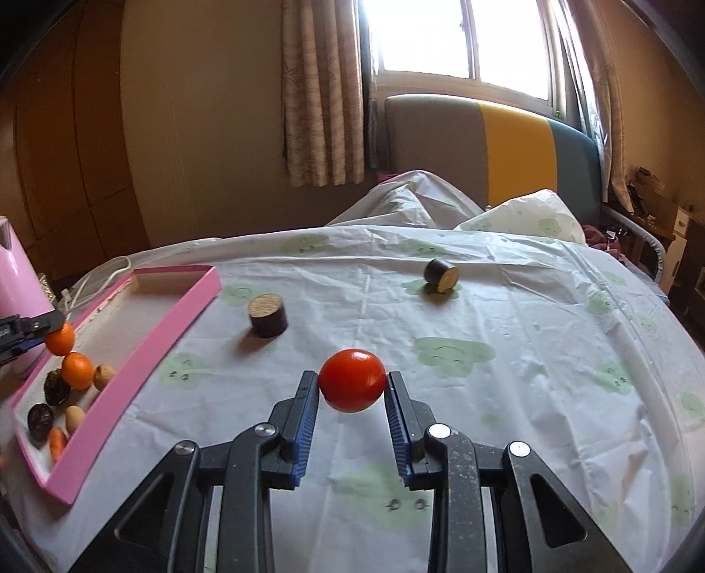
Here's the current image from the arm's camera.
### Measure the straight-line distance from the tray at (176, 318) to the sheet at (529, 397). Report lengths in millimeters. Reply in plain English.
The real-world distance between the tray at (176, 318) and the sheet at (529, 397) is approximately 317 millimetres.

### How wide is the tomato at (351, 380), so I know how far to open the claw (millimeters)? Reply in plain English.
Measured across, the tomato at (351, 380) comes to 30 millimetres.

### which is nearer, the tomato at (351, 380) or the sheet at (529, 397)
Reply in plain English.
Of the tomato at (351, 380) and the sheet at (529, 397), the camera is closer to the tomato.

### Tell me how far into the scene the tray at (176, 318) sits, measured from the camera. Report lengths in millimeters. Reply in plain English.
The camera is separated from the tray at (176, 318) by 227 millimetres.

